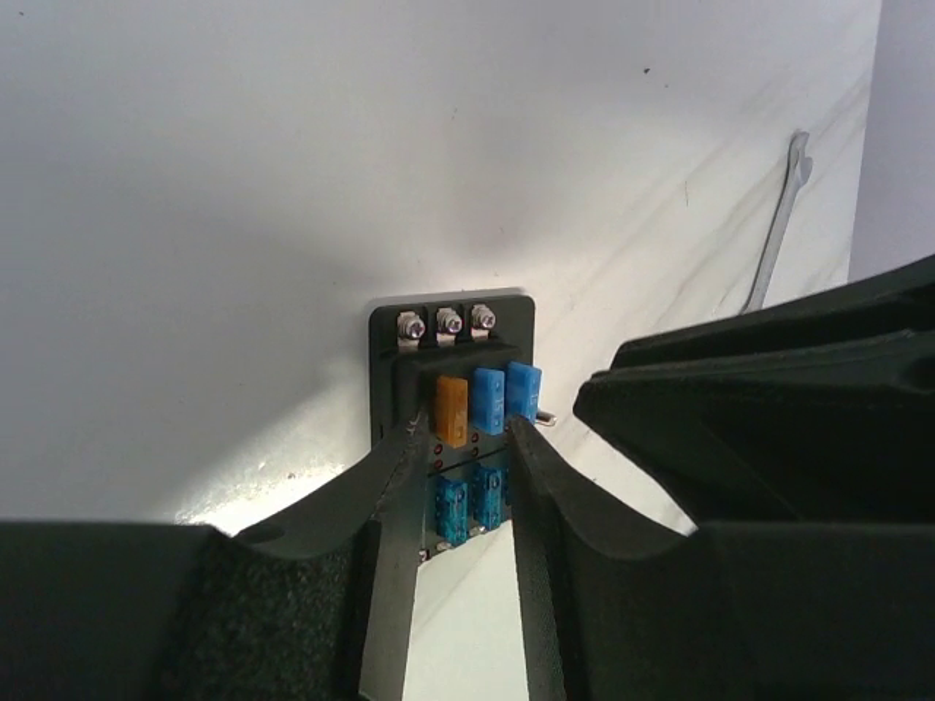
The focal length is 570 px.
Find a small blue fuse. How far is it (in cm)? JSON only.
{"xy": [449, 489], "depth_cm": 17.3}
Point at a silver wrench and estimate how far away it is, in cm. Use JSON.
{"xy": [799, 164], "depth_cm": 38.9}
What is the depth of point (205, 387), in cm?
13.6
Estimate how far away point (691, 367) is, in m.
0.129
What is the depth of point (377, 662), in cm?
7.7
